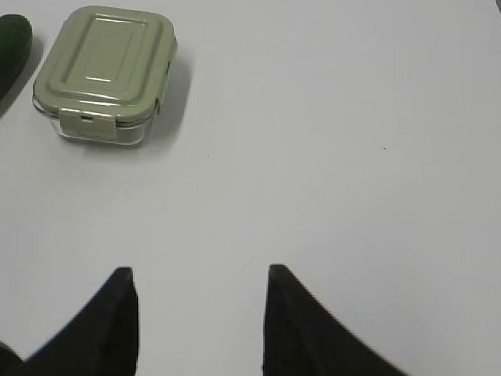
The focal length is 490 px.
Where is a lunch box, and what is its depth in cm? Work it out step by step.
Location: (106, 72)
Edge pixels: (46, 59), (165, 88)
Span in the image = sqrt((165 - 46)^2 + (88 - 59)^2) = 122 px
True span: about 10.6 cm
Depth = focal length * true span / span in the image = 490 * 10.6 / 122 = 42.6 cm
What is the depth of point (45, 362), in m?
0.078
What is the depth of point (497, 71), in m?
0.517
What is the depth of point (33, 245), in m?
0.382
